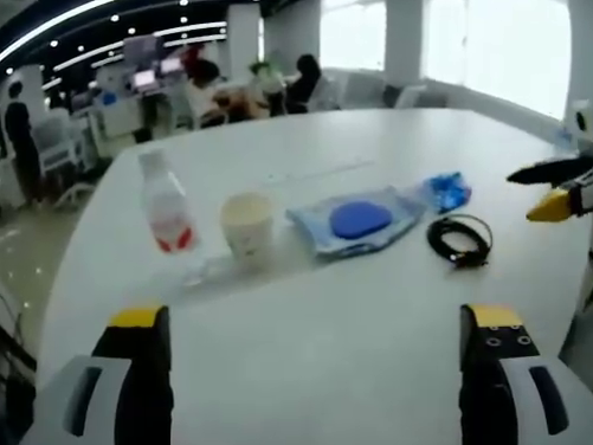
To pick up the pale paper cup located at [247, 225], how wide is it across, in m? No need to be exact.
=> 0.06 meters
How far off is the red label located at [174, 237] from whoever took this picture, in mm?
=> 238 millimeters
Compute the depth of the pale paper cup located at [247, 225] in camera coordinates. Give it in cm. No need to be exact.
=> 27 centimeters
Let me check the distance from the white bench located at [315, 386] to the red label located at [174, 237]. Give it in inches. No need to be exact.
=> 8 inches
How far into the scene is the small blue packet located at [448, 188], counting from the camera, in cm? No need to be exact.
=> 47 centimeters
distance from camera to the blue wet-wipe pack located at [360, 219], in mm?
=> 392 millimeters
